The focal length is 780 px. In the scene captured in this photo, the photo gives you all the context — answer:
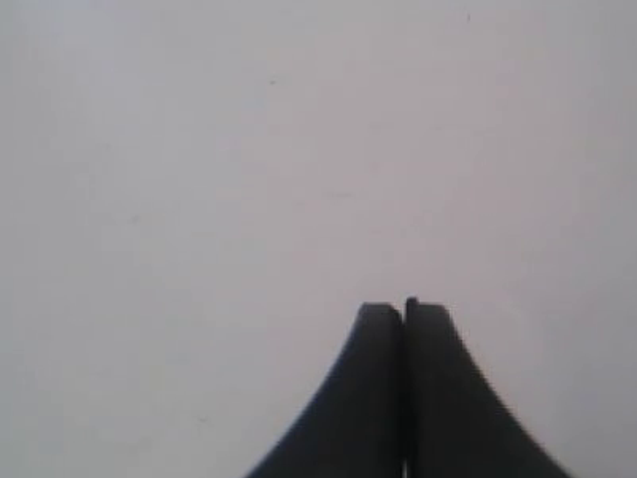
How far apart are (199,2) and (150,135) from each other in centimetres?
8.4

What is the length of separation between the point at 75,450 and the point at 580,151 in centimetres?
18.6

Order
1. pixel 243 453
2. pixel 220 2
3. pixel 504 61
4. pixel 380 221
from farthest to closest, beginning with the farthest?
pixel 220 2 → pixel 504 61 → pixel 380 221 → pixel 243 453

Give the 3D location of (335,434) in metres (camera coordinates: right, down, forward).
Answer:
(0.002, 0.020, 0.083)

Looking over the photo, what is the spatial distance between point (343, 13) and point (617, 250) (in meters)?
0.16

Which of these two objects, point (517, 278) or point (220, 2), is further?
point (220, 2)

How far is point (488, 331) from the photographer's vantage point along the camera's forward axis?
23.6cm

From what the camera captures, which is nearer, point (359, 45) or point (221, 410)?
point (221, 410)

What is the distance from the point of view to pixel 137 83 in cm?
33.3

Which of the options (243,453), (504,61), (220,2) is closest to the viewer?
(243,453)

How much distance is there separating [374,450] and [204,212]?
21.2cm

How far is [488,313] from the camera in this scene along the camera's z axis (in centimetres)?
23.9

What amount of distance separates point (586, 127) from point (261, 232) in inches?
4.82

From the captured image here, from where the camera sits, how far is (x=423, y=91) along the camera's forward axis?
0.982 feet

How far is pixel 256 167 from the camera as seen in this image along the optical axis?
0.959 ft

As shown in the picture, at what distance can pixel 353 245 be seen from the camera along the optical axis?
26.4 cm

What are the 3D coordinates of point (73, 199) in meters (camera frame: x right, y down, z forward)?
(-0.090, -0.015, 0.300)

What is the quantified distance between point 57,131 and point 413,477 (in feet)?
0.88

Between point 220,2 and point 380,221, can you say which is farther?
point 220,2

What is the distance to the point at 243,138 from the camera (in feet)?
0.99

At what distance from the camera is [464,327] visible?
9.37 inches

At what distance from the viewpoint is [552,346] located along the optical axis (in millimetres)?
229

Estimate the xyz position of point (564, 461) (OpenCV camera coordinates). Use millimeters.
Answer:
(65, 59, 211)
